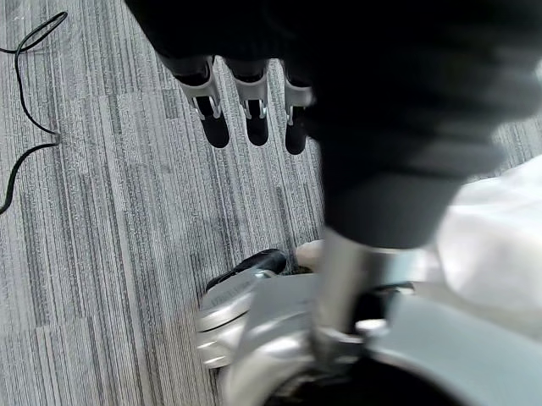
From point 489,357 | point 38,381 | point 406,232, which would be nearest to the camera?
point 406,232

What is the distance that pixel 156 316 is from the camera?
576 mm

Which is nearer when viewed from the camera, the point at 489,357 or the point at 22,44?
the point at 489,357

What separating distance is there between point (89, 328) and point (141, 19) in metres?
0.681

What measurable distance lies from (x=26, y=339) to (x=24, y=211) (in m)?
0.277

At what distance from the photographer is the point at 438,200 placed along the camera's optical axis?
69mm

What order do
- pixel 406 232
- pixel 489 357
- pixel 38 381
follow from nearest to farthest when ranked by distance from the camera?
pixel 406 232
pixel 489 357
pixel 38 381

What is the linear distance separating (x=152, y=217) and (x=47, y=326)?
0.316m

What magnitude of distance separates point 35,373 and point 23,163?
1.503ft

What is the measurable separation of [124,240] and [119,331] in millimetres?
199

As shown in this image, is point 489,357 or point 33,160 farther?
point 33,160

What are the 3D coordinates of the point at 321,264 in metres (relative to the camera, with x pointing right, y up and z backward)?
(0.016, -0.020, -0.093)

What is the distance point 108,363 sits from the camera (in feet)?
1.859

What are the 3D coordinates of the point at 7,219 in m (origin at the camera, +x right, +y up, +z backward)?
(-0.593, -0.019, -0.556)

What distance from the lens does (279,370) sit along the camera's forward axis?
141 mm

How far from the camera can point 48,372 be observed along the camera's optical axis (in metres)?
0.547

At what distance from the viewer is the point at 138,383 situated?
572 mm

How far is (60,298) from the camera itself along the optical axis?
0.558 metres

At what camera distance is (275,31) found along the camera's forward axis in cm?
7.2

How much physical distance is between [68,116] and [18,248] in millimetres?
311

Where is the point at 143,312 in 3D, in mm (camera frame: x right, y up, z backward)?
(-300, -227, -573)

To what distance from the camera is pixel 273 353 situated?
5.66 inches

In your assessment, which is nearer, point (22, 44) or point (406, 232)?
point (406, 232)
